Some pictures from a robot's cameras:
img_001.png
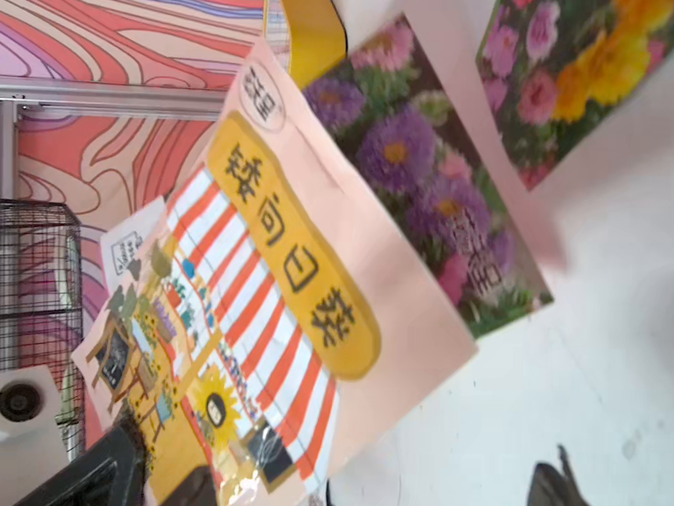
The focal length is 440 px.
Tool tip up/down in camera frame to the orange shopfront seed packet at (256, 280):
Up.
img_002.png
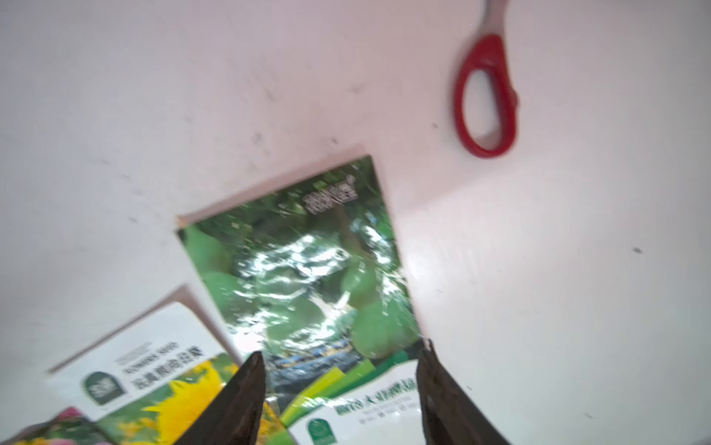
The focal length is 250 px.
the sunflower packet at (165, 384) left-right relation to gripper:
Left.
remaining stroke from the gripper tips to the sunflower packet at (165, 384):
4.2 cm.
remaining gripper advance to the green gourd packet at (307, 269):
6.3 cm.
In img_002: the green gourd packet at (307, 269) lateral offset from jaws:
Left 2.4 cm.
